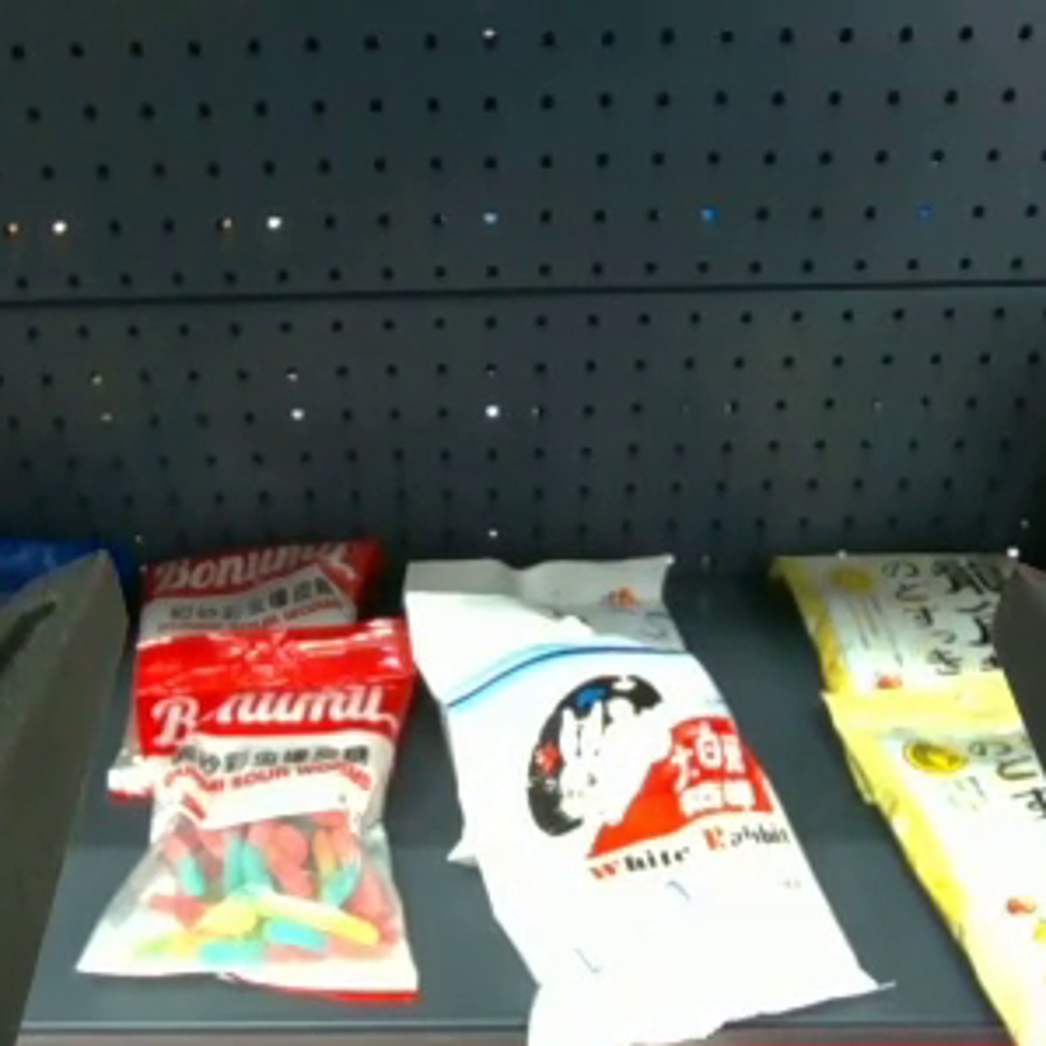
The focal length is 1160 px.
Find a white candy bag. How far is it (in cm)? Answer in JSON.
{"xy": [634, 851], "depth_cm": 45.5}
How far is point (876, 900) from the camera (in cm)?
48.6
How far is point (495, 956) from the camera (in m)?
0.466
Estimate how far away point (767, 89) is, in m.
0.499
